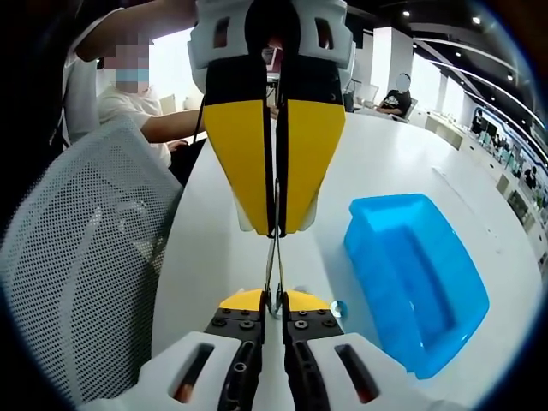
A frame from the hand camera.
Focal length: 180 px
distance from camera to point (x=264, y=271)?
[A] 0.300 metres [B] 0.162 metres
[B] 0.162 metres
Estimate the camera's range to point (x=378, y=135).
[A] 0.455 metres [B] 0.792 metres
[A] 0.455 metres
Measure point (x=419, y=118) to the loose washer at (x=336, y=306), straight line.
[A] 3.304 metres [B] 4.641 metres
[A] 3.304 metres
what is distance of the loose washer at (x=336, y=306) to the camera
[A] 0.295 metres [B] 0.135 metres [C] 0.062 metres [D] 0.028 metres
[B] 0.135 metres
